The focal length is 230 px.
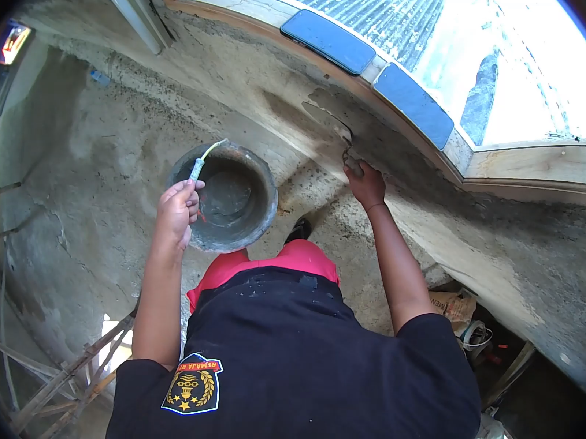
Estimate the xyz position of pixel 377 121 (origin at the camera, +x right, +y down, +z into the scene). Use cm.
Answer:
(16.3, -18.9, 38.6)

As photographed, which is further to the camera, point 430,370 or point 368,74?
point 368,74

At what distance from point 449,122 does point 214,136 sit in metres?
1.226

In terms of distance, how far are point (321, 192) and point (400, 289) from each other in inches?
38.01

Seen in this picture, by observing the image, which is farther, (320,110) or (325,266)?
(325,266)

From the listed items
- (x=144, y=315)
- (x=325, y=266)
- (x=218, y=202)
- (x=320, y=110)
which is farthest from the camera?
(x=218, y=202)

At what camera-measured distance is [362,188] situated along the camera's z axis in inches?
20.29

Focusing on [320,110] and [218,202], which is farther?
[218,202]

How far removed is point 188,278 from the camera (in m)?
1.349

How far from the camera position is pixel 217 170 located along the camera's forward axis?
0.695m

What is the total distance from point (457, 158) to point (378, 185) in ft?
0.729

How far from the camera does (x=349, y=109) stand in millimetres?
417

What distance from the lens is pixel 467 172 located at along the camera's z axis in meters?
0.328

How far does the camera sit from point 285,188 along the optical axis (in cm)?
132.7

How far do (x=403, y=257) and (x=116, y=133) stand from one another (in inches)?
68.58

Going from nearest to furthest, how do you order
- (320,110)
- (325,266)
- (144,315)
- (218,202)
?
(144,315), (320,110), (325,266), (218,202)

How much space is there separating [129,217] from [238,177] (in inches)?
42.28

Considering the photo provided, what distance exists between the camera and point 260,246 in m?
1.350

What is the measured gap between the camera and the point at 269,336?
0.257 meters

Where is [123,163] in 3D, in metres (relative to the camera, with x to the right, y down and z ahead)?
(-1.146, -0.392, 1.181)

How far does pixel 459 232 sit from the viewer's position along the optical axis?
0.577m

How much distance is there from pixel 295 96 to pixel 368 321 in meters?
1.558

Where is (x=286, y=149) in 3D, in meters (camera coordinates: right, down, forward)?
(-0.037, -0.391, 1.218)
